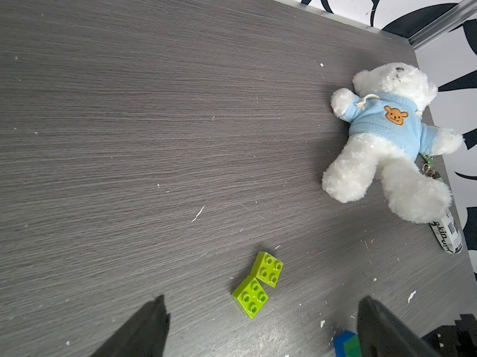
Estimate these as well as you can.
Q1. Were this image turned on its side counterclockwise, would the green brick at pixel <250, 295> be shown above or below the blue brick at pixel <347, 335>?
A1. below

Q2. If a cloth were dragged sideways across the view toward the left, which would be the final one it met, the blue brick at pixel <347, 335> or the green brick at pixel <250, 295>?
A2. the green brick

